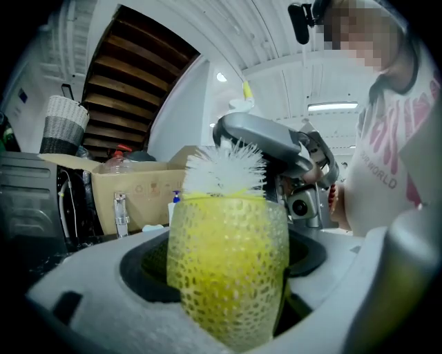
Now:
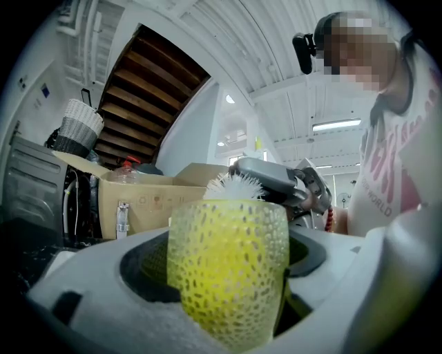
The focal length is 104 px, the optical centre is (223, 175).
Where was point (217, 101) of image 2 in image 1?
[208, 79]
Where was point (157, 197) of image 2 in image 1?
[154, 183]
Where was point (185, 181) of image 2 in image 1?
[180, 165]
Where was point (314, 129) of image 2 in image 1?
[309, 109]
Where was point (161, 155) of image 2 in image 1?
[152, 141]
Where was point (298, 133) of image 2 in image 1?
[292, 112]
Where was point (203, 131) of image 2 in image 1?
[194, 112]
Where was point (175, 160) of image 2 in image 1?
[167, 145]
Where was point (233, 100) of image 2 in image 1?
[225, 78]
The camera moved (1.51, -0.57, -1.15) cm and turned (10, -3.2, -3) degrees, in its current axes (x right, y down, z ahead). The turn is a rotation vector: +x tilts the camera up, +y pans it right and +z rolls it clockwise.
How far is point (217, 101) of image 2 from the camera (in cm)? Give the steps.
In image 1: (208, 79)
Lens distortion: too large to triangulate
Estimated depth ≈ 120.9 cm
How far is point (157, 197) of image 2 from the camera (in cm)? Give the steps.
In image 1: (154, 183)
Lens distortion: too large to triangulate
Estimated depth ≈ 41.8 cm
